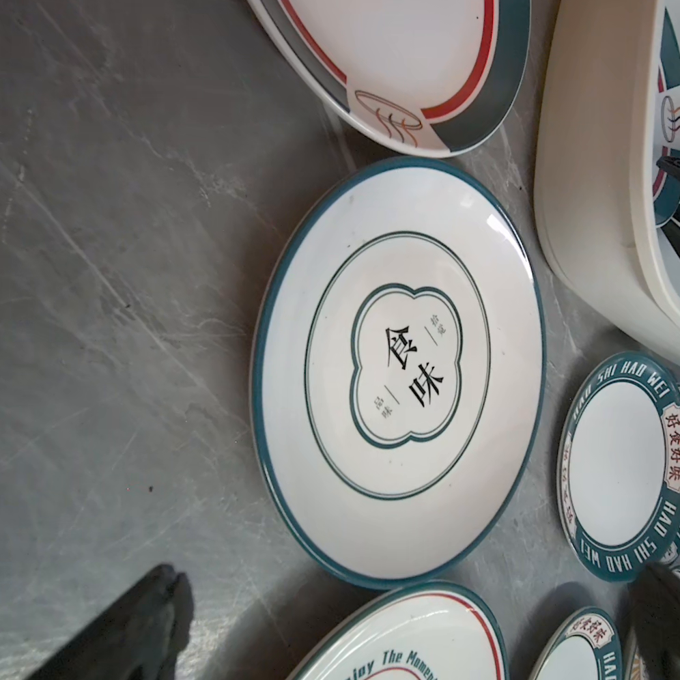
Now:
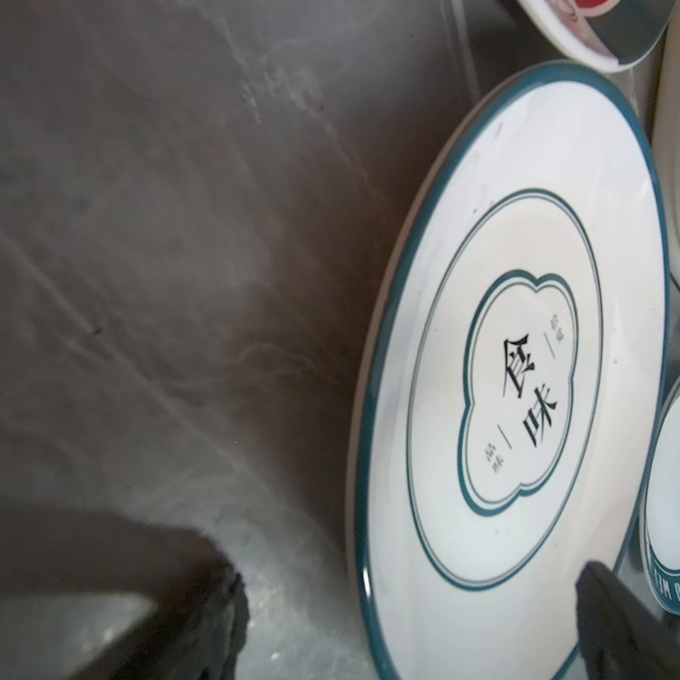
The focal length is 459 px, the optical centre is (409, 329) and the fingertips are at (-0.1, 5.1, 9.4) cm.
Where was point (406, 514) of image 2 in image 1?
[308, 434]
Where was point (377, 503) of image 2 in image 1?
[272, 417]
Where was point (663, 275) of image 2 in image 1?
[534, 289]
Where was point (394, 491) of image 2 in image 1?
[295, 416]
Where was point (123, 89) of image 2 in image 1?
[142, 198]
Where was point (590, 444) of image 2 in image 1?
[484, 414]
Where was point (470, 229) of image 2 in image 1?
[347, 257]
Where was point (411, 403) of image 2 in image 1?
[306, 361]
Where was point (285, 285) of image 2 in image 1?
[226, 288]
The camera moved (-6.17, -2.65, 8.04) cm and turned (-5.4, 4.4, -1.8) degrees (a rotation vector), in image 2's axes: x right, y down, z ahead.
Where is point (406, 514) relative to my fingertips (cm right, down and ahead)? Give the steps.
Same point in image 1: (308, 434)
Lens distortion: small
Without the rotation = (308, 434) rotated by (5.4, -4.4, 1.8) degrees = (270, 387)
Shift in x = 270 - 406 = -136 px
Pixels from centre = 270 - 409 = -139 px
Depth = (focal length · move right - pixels from centre · move ahead) / shift = (459 · (-6.17) - (-139) · 8.04) / (-136) = (-2832.03 - (-1117.56)) / (-136) = -1714.47 / (-136) = 12.6 cm
Right of the camera ≈ -0.1 cm
Down from the camera ≈ 4.8 cm
Offset = (right, down, depth) - fingertips = (-0.1, 4.8, 12.6) - (-0.1, 5.1, 9.4) = (0.0, -0.3, 3.2) cm
Is that point where the fingertips would close? no
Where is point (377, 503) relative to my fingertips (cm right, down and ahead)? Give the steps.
Same point in image 1: (272, 417)
Lens distortion: small
Without the rotation = (272, 417) rotated by (5.4, -4.4, 1.8) degrees = (233, 370)
Shift in x = 233 - 377 = -144 px
Pixels from centre = 233 - 409 = -176 px
Depth = (focal length · move right - pixels from centre · move ahead) / shift = (459 · (-6.17) - (-176) · 8.04) / (-144) = (-2832.03 - (-1415.04)) / (-144) = -1416.99 / (-144) = 9.8 cm
Right of the camera ≈ -0.7 cm
Down from the camera ≈ 3.5 cm
Offset = (right, down, depth) - fingertips = (-0.7, 3.5, 9.8) - (-0.1, 5.1, 9.4) = (-0.6, -1.6, 0.4) cm
Is that point where the fingertips would close? maybe
